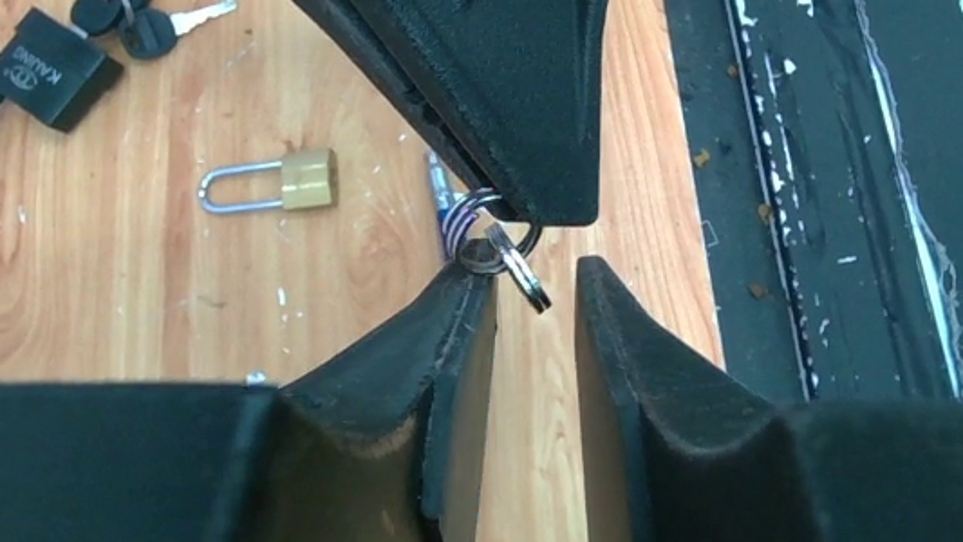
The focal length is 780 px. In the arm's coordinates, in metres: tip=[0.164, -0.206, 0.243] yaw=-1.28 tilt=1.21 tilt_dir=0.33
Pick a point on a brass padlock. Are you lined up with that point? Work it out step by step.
Brass padlock: pixel (275, 183)
Where the gripper would land if it went straight down: (534, 267)
Offset right in the picture ≈ -0.161 m
Offset up in the picture ≈ 0.093 m
Picture right, in the arm's axes = (cos(yaw), sin(yaw)) = (cos(-1.28), sin(-1.28)) = (0.287, -0.958)
Picture up, in the arm's axes = (-sin(yaw), cos(yaw)) = (0.958, 0.287)
Move = offset right × picture right + offset up × picture up = -0.161 × (0.287, -0.958) + 0.093 × (0.958, 0.287) = (0.043, 0.181) m
Goal = tip + move = (0.164, -0.206) + (0.043, 0.181) = (0.207, -0.025) m
Length of the move = √(0.043² + 0.181²) = 0.186 m
Lined up (within 0.02 m)? 0.186 ≥ 0.02, so no
